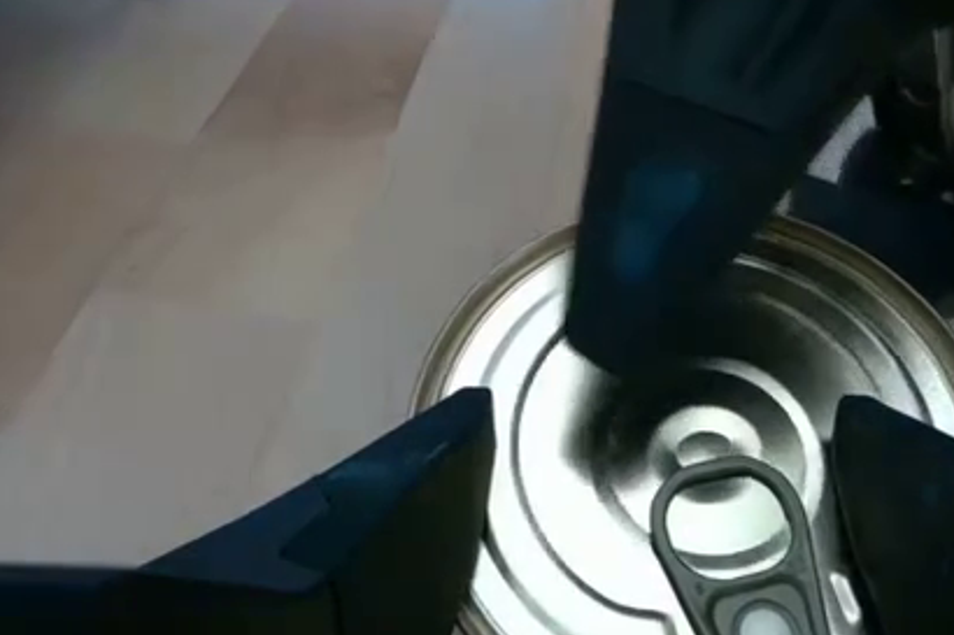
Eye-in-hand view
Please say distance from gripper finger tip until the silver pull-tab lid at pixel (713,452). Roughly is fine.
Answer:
0.01 metres.
